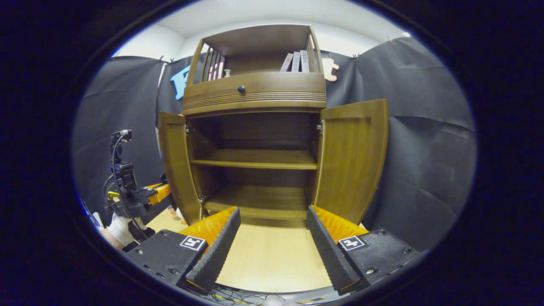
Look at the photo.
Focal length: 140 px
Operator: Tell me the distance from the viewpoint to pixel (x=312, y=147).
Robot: Estimated at 61.6 centimetres.
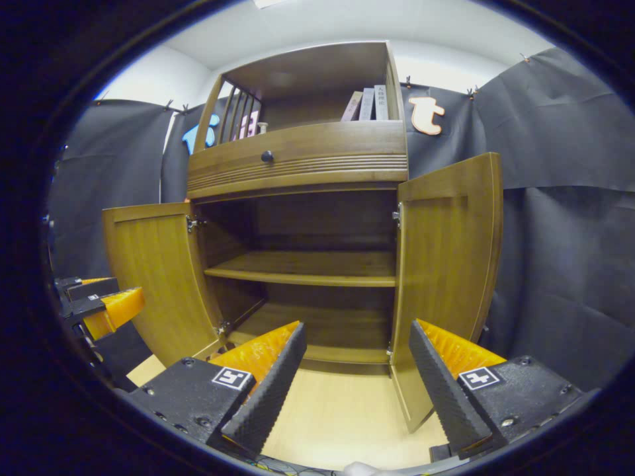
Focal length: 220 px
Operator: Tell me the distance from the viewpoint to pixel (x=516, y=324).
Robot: Estimated at 52.1 centimetres.
